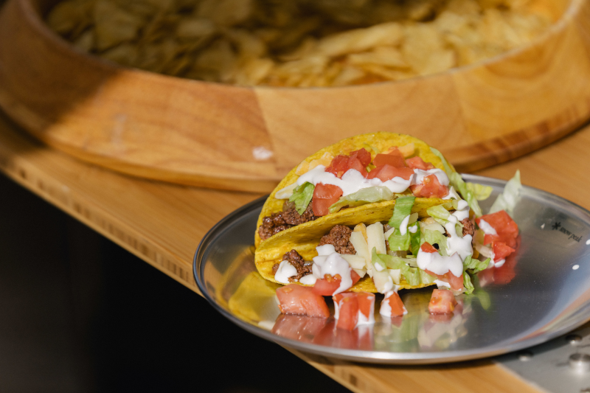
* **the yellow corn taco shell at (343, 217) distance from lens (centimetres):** 51.0
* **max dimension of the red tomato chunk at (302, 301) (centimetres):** 2.9
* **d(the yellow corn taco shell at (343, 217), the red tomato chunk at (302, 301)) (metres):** 0.054
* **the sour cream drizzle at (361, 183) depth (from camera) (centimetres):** 52.1
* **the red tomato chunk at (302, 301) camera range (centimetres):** 48.8
